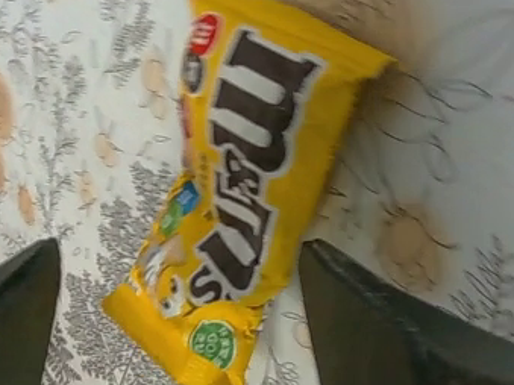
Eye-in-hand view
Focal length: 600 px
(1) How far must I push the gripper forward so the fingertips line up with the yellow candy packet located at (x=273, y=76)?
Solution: Approximately 2.5 cm.
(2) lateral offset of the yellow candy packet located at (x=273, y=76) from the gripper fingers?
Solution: Right by 2.2 cm.
